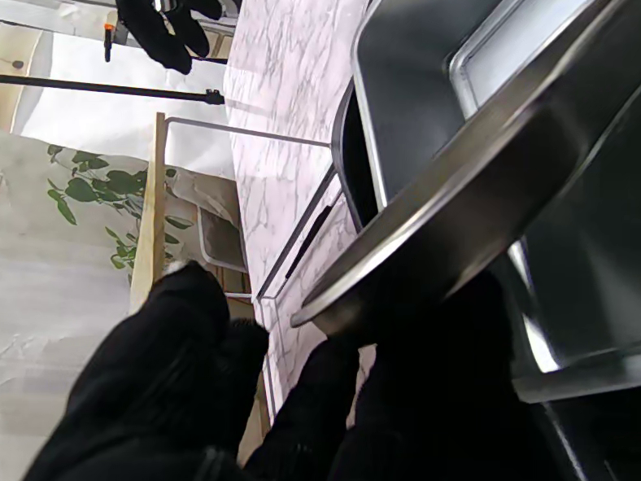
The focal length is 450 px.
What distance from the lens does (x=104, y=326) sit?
0.72 m

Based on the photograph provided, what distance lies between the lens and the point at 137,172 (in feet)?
3.28

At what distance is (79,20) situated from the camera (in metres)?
1.19

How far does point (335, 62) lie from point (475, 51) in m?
0.23

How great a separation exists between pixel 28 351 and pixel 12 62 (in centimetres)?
201.5

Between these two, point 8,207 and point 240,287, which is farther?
point 240,287

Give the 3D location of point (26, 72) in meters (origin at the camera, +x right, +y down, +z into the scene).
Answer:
(-1.448, -0.830, 2.020)

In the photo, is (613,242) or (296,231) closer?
(613,242)

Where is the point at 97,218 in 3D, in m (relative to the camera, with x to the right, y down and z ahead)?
(-0.457, -0.045, 0.856)

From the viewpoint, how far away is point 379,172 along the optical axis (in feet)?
0.77

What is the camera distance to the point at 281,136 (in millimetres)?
624

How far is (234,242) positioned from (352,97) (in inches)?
30.14

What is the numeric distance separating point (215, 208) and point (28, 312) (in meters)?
0.50

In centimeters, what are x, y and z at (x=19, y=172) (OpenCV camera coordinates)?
(-61.0, -13.8, 82.7)

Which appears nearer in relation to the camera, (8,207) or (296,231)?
(296,231)

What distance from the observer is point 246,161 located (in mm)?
780

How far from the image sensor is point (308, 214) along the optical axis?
0.46 metres

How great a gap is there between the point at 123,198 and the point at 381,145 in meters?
0.83

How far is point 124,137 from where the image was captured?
197.4 centimetres

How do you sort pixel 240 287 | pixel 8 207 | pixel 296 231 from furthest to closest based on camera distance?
pixel 240 287, pixel 8 207, pixel 296 231

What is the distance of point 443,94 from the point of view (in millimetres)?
279

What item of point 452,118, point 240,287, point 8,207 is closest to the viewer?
point 452,118

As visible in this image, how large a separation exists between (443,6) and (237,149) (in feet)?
2.04
